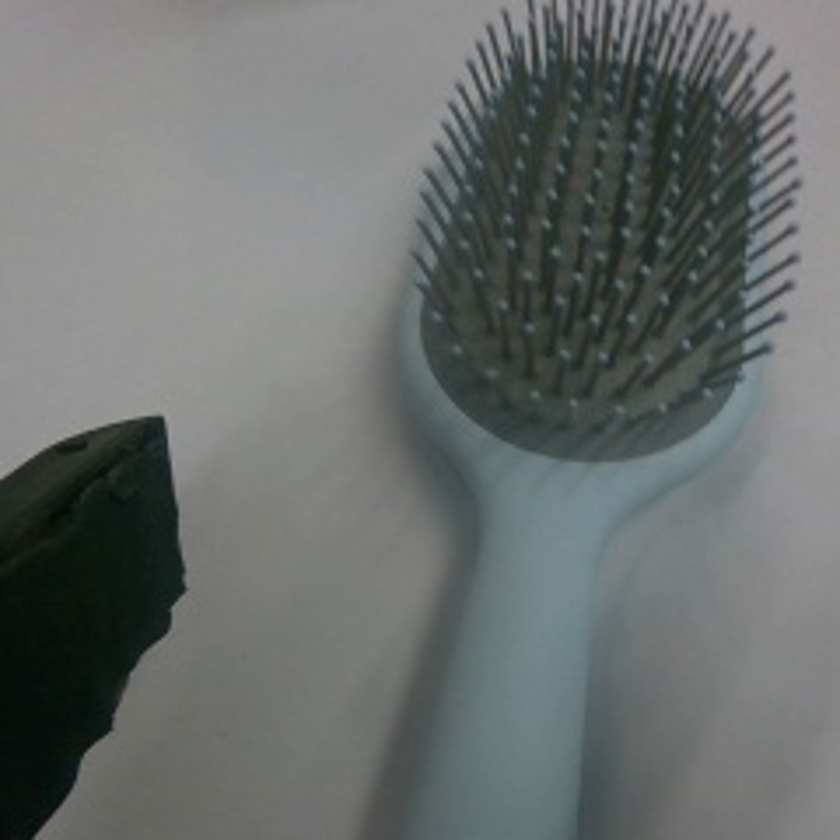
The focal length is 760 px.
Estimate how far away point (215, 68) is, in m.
0.206
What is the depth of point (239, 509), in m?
0.147
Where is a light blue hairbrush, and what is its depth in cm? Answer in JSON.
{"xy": [603, 257], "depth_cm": 13.5}
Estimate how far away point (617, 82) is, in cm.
15.8
